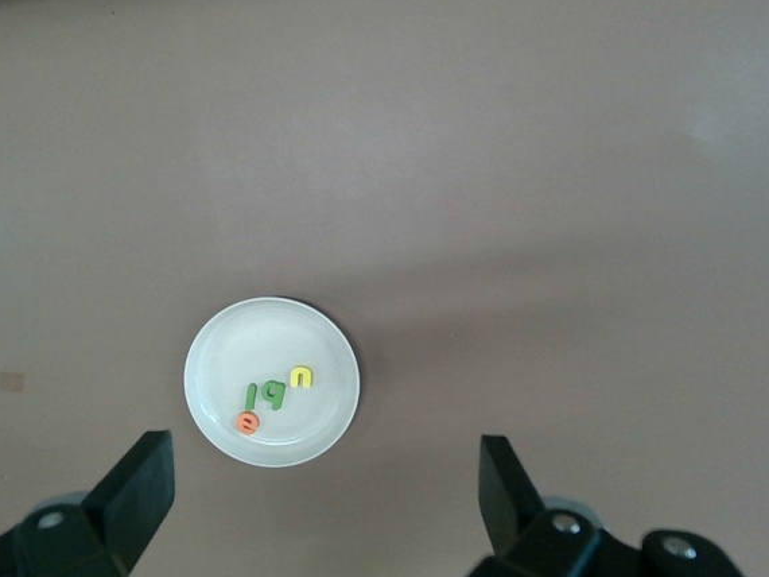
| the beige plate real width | 20 centimeters |
